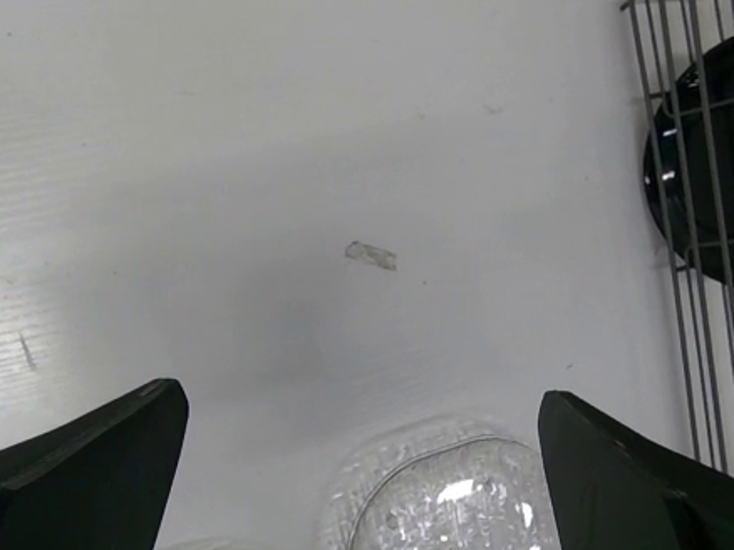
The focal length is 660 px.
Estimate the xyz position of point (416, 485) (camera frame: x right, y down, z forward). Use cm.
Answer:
(2.8, 12.0, 36.9)

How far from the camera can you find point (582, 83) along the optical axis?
415mm

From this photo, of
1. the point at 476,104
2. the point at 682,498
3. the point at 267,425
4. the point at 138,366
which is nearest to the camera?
the point at 682,498

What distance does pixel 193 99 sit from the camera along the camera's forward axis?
330mm

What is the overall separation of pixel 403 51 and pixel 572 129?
119mm

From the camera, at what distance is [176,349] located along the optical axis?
32.4 cm

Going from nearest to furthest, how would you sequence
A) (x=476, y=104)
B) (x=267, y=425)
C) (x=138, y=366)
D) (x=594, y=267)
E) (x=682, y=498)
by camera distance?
(x=682, y=498) → (x=138, y=366) → (x=267, y=425) → (x=476, y=104) → (x=594, y=267)

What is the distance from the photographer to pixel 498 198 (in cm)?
39.2

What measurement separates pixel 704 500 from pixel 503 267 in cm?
31.7

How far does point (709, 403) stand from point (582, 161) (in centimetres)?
19.8

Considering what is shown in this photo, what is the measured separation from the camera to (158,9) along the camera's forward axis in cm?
32.5

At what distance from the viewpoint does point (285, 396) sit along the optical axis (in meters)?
0.34

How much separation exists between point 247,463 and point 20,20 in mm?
231

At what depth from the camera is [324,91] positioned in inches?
13.96

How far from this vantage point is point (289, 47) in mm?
348

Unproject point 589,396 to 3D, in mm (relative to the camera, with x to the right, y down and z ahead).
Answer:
(143, 78, 415)

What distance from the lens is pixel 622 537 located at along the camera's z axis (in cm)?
9.4

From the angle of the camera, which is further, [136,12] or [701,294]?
[701,294]

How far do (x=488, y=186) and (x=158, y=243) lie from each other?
0.618ft

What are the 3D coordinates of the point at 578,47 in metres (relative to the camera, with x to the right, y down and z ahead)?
(0.132, -0.140, 0.414)

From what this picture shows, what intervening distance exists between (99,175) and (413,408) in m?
0.20

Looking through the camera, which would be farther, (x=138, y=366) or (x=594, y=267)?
(x=594, y=267)

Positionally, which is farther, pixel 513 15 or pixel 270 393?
pixel 513 15
